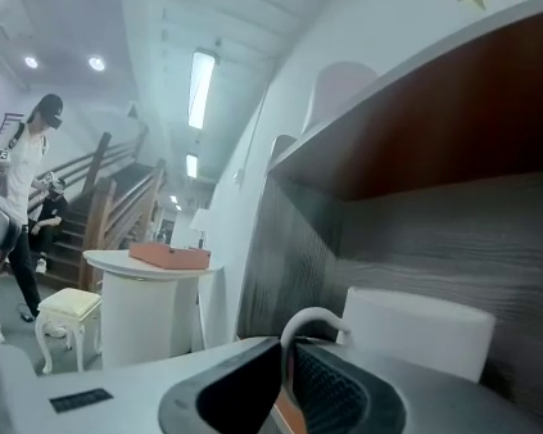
**Could you work out the distance between the spot at <307, 271> and the spot at <117, 270> (millimeters)? No need to be exact. Answer in JSON.**
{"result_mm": 599}

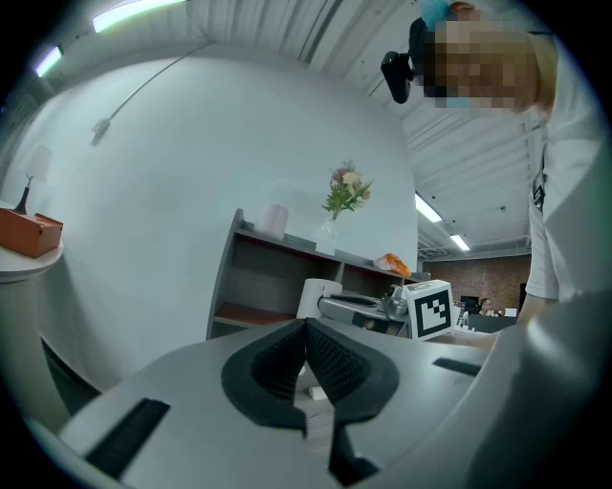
**Could you work out the distance between the cup at pixel <317, 295> and the spot at <425, 181> (millimeters)? No need to be exact. Answer in JSON.**
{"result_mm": 2581}

